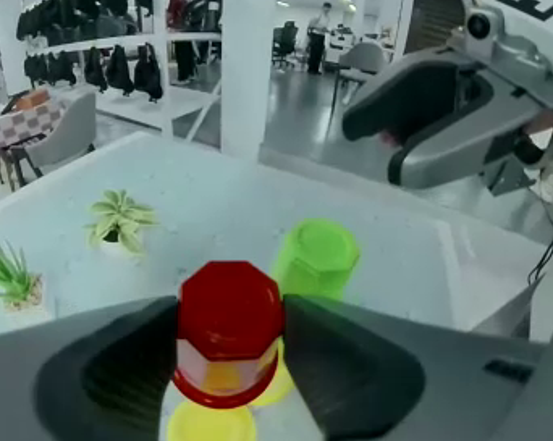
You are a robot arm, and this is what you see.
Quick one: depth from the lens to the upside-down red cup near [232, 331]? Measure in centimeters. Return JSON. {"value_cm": 9.2}
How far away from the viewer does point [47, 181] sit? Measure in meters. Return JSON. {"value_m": 0.363}
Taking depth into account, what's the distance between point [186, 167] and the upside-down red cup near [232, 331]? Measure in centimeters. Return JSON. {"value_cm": 45.2}
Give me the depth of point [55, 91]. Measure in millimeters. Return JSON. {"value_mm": 1225}
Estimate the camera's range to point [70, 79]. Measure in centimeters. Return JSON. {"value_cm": 114.9}
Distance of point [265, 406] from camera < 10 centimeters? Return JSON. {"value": false}
